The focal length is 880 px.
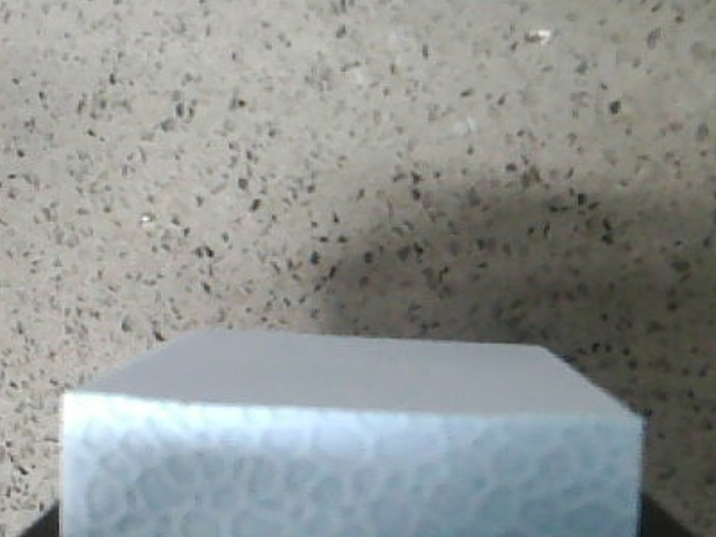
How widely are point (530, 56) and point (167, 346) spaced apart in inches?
3.60

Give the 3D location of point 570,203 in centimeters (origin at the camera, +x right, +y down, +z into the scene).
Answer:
(4.0, -1.2, 16.8)

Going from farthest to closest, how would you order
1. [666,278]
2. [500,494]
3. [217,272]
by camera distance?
[217,272] > [666,278] > [500,494]

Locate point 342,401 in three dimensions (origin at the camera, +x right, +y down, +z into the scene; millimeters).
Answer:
(-2, 14, 91)

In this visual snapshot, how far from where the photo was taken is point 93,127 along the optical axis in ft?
0.62

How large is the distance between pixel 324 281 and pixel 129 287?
0.04 m

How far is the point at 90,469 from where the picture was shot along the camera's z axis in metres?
0.09

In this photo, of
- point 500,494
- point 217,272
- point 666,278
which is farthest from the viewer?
point 217,272

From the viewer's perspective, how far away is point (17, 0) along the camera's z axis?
19.3 cm

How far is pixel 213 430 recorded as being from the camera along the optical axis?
0.287ft

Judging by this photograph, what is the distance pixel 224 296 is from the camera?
0.18 metres

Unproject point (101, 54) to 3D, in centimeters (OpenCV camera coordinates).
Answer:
(-5.5, -4.6, 19.0)

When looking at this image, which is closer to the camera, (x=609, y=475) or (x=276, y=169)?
(x=609, y=475)

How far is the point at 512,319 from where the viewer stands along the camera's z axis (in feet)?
0.56

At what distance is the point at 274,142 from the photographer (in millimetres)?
181

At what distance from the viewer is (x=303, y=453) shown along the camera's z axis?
0.286 feet

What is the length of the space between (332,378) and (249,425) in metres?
0.02

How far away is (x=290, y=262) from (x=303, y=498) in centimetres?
9.7

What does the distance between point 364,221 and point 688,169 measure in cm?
6.1

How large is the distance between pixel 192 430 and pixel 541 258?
0.324ft

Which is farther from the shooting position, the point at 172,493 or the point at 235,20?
the point at 235,20

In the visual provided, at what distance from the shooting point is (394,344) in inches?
5.37

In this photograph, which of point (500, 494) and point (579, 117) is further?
point (579, 117)
